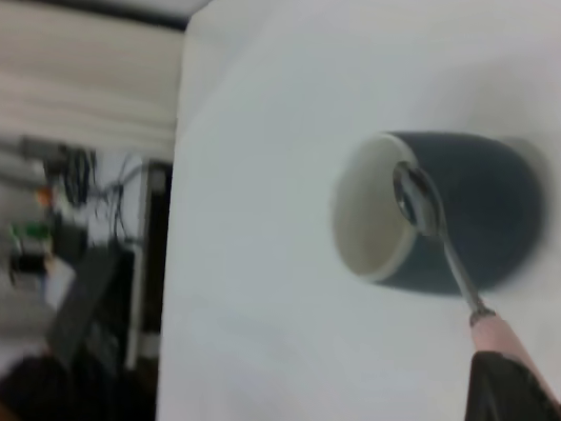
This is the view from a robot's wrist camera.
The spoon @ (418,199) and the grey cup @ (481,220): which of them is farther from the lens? the grey cup
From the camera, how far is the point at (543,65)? approx. 13.8 inches
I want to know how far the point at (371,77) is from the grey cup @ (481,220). approx. 8.3 inches
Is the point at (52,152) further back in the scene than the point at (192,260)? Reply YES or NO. YES
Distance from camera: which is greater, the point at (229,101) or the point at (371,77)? the point at (229,101)
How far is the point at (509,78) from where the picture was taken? approx. 14.6 inches
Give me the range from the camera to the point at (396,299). approx. 17.5 inches
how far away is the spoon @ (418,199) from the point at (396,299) approx. 10.1 inches
